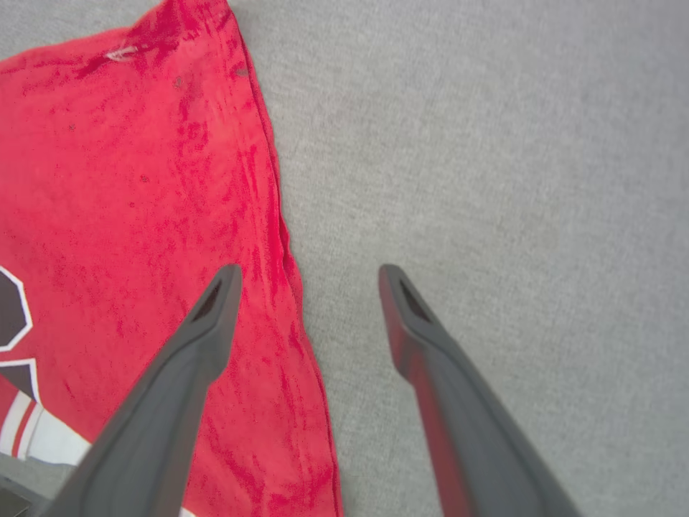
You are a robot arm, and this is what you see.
camera to point [252, 329] longer than camera to point [171, 388]? (Y/N) Y.
Report the point-to-point distance between point [365, 355] and point [495, 352]. Answer in centimeters. Around 7.4 cm.
does point [495, 352] sit closer to the lens than point [146, 408] does
(Y/N) N.
Can you tell how far point [365, 355] is from the camera? Answer in centimeters. Around 19.9 cm.
From the camera, how far is point [16, 18]? Answer in centimeters. Around 19.8 cm.
What depth does the camera see point [22, 412] at? Answer in centimeters. Around 17.8 cm.
Any idea how far point [171, 388] is from point [16, 18]? Answer in centimeters. Around 29.5 cm.
